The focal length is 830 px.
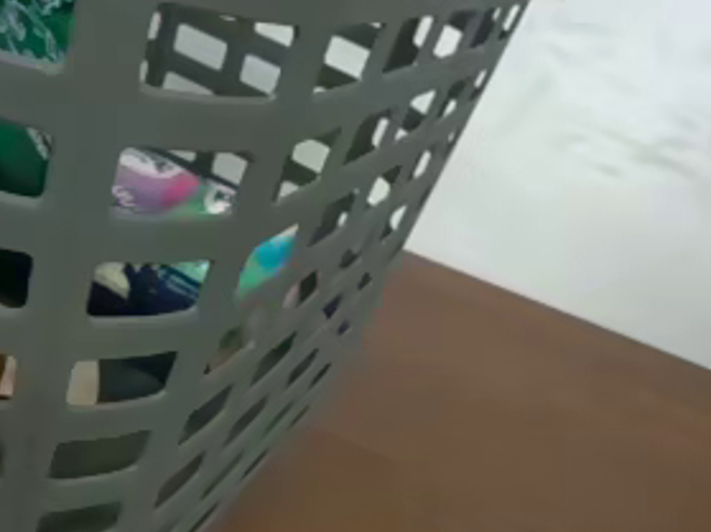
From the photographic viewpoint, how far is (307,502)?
360mm

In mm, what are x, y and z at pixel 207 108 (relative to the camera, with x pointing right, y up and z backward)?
(-23, 25, -133)

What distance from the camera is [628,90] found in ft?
1.848

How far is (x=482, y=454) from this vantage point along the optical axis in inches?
17.06

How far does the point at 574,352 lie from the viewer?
57.4 cm

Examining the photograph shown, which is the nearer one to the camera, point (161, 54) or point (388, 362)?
point (161, 54)

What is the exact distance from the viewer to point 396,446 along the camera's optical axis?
41.5 centimetres

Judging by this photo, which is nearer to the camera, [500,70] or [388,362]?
[388,362]

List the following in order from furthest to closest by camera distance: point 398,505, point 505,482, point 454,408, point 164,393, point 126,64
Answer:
point 454,408 > point 505,482 > point 398,505 > point 164,393 > point 126,64

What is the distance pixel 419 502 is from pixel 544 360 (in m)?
0.201

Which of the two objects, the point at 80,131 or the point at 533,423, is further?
the point at 533,423

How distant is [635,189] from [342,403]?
288mm

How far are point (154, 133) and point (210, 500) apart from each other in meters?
0.167

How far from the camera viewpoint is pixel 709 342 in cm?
62.1

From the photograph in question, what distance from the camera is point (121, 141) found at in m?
0.127

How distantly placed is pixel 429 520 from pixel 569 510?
0.086m

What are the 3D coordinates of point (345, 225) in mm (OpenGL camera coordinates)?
(-2, 11, -232)

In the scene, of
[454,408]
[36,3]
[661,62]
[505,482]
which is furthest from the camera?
[661,62]

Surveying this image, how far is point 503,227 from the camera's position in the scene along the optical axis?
2.030 ft

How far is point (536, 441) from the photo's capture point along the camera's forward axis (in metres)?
0.459

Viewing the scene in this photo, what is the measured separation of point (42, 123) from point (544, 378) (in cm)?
44.7

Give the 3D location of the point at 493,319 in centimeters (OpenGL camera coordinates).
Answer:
(9.7, -3.8, -57.8)

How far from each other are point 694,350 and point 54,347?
0.574m
